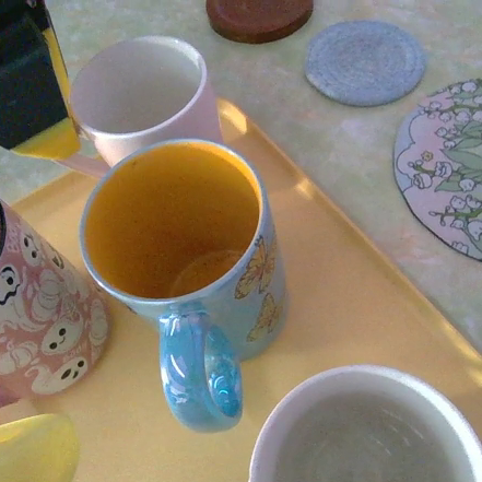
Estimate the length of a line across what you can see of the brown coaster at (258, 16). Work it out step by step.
Actual size ≈ 9.5 cm
Edges: (210, 21), (306, 21)
Size in pixels = 306 - 210 = 96 px
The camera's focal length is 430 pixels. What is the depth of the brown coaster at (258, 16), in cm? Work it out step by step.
Depth = focal length · actual size / size in pixels = 430 · 9.5 / 96 = 42.6 cm
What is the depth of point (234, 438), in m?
0.25
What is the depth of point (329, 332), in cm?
27.2
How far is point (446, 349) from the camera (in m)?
0.26
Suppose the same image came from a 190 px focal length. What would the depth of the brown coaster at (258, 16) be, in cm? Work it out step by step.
Depth = focal length · actual size / size in pixels = 190 · 9.5 / 96 = 18.8 cm
